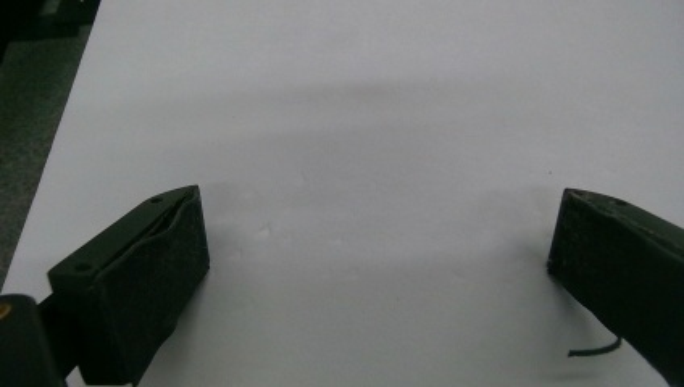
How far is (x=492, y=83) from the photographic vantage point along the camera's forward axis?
0.123 meters

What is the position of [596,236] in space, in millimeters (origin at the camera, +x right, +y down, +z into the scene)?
(52, 9, 71)

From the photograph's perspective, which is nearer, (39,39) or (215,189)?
(215,189)

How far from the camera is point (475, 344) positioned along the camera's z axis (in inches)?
3.47

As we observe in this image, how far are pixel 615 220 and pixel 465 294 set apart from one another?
40 mm

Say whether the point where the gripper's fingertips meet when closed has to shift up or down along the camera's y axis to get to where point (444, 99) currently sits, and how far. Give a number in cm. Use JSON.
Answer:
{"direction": "up", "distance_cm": 3.5}

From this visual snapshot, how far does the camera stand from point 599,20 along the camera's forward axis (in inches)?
5.33

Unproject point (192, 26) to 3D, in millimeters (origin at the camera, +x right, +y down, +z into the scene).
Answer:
(-60, -67, 139)

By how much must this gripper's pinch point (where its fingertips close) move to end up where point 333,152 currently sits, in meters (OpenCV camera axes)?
(-0.013, -0.015, 0.001)

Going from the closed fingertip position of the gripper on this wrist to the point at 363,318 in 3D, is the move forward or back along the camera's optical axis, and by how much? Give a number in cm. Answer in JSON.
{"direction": "back", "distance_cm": 2.0}

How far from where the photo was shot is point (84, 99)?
0.125 meters

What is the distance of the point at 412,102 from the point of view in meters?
0.120

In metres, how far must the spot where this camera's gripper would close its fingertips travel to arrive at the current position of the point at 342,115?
0.031

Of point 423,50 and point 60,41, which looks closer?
point 423,50

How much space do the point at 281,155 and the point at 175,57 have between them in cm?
6.2

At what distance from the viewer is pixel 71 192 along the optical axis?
4.31 inches

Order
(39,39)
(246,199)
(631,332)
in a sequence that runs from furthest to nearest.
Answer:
(39,39), (246,199), (631,332)

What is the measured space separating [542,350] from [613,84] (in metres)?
0.096

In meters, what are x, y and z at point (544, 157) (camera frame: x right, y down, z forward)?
(0.064, -0.012, 0.110)

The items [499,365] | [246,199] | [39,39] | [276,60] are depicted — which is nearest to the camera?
[499,365]

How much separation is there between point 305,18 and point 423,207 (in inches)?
3.56

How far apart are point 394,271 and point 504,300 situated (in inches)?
1.17

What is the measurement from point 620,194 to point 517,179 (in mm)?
29

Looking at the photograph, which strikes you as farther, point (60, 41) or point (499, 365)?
point (60, 41)

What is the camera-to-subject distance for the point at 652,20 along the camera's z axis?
0.442 feet

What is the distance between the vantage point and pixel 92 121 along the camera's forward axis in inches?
4.76

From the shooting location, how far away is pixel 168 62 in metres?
0.131
